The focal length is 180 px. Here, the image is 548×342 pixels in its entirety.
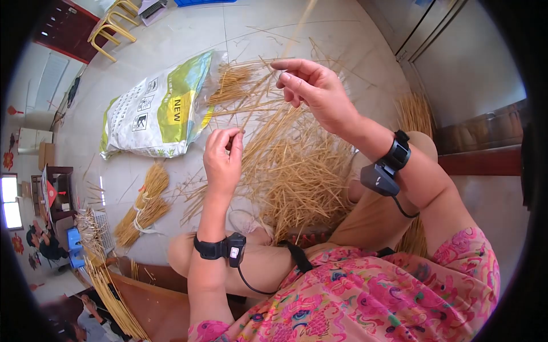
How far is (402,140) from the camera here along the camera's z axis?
0.197 meters

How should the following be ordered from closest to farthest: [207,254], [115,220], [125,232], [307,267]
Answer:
[207,254]
[307,267]
[125,232]
[115,220]

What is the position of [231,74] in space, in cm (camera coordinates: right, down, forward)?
(-17.5, -44.5, 75.6)

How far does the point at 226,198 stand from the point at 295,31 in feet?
3.000

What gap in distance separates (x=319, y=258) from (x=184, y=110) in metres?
0.759

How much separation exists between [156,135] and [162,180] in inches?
8.80

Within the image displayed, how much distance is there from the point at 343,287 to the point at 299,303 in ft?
0.248

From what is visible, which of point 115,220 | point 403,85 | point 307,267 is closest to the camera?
point 307,267

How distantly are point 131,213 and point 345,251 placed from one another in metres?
1.096

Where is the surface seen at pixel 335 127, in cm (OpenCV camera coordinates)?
(9.3, -5.4, 22.6)

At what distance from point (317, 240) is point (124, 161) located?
119.2 centimetres

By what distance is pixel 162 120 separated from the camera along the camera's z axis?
2.314 ft

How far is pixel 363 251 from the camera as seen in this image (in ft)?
1.140

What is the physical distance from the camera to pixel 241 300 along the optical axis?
596mm

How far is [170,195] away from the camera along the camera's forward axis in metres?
0.787

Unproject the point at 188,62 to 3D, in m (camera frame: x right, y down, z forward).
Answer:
(-0.395, -0.520, 0.702)

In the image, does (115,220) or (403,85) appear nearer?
(403,85)

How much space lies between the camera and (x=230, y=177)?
0.289m

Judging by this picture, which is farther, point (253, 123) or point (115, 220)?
point (115, 220)

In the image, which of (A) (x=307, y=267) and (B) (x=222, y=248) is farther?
(A) (x=307, y=267)

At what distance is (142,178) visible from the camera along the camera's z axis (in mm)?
899

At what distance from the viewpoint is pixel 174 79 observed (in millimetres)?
701

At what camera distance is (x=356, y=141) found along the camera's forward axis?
227mm
